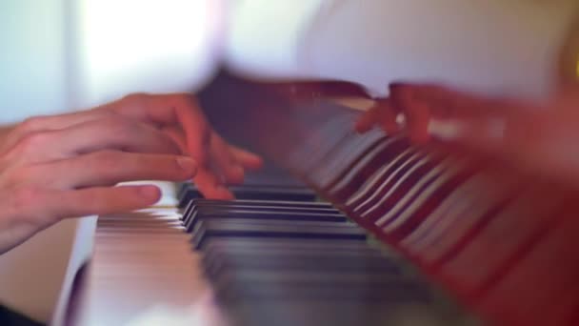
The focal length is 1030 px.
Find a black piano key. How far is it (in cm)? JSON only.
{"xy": [319, 288], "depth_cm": 43.0}
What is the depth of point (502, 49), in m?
0.387
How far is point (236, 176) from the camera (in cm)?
59.7
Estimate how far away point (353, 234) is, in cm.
48.2
